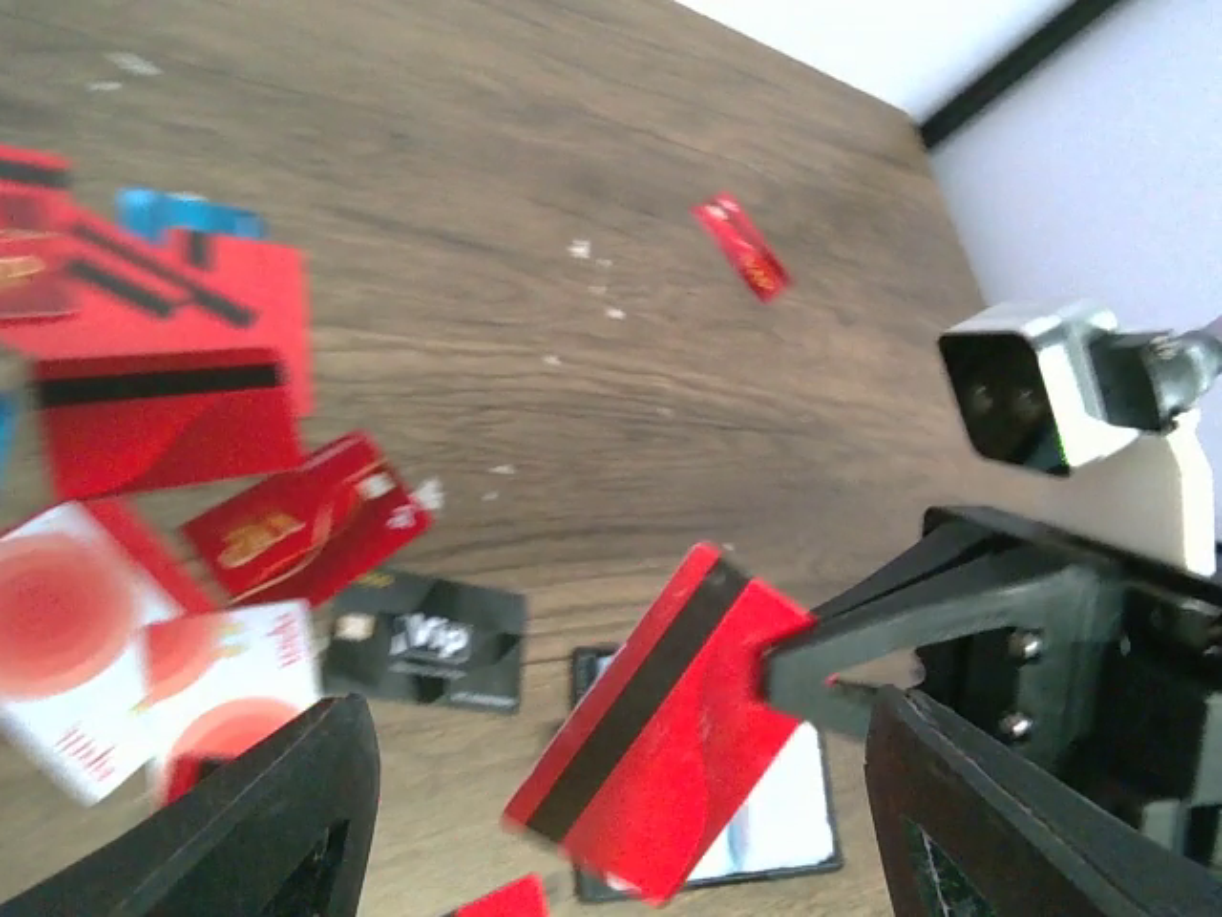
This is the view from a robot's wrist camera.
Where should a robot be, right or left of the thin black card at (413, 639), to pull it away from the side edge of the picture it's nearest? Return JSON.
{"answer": "right"}
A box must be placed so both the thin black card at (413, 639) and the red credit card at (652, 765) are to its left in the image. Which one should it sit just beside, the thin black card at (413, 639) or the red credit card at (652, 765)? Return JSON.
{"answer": "the red credit card"}
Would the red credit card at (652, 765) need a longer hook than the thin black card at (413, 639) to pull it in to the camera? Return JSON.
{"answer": "no"}
